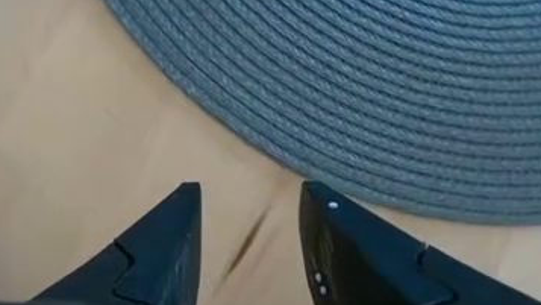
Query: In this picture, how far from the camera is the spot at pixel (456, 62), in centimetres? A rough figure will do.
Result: 22 centimetres
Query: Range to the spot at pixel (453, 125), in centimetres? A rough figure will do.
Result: 21 centimetres
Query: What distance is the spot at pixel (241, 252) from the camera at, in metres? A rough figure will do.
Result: 0.18 metres
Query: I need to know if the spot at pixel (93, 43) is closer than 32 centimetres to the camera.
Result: yes
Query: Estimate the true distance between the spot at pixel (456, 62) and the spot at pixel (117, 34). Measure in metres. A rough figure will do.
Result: 0.14 metres
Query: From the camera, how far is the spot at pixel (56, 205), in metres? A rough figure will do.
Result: 0.17 metres
